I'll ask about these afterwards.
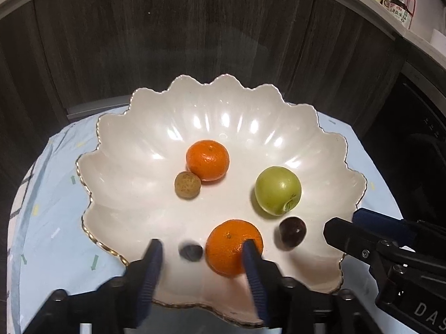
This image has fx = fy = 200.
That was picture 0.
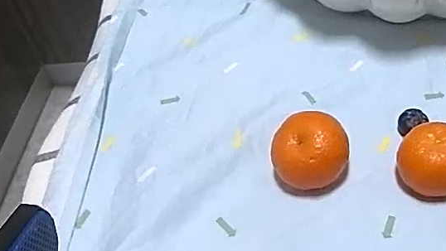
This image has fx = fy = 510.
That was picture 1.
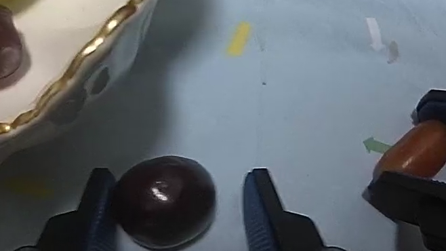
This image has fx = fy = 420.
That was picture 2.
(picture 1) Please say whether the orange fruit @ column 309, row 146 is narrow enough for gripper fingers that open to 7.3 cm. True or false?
True
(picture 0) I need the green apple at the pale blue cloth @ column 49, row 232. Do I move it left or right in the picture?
Left
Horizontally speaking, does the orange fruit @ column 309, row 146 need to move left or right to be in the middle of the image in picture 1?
Left
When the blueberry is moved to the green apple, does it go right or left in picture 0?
Right
